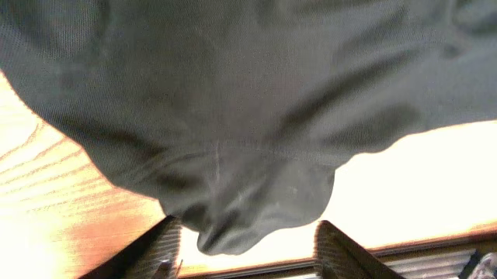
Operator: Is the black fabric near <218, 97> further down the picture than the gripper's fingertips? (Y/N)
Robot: N.
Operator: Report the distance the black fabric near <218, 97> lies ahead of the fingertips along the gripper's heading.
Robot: It's 98 mm.
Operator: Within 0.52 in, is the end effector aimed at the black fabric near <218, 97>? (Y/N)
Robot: N
